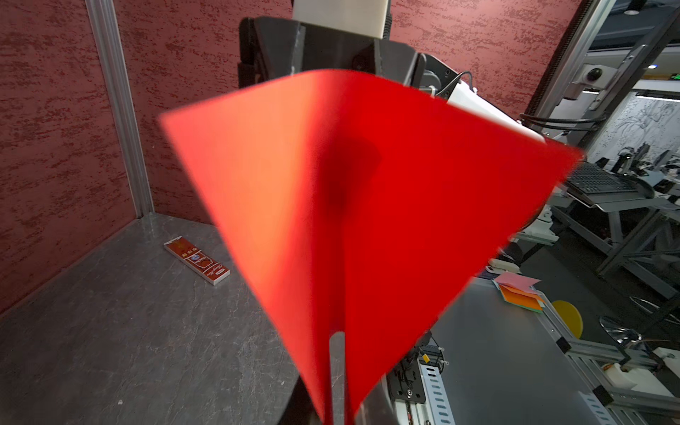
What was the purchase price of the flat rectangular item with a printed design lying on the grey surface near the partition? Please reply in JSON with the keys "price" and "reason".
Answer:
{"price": null, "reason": "The purchase price cannot be determined from the photo."}
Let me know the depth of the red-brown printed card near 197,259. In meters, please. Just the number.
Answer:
0.621
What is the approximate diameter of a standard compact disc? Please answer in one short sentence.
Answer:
A standard compact disc is approximately 12 centimetres in diameter.
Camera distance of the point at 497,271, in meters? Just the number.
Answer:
0.826
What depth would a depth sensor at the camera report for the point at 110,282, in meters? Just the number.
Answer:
0.530
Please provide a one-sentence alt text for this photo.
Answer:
A bright red, fan-shaped sheet is seen close to the camera above a grey work surface, with a mottled reddish partition and laboratory equipment behind it.
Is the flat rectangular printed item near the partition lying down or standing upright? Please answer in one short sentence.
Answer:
It is lying down on the grey surface.
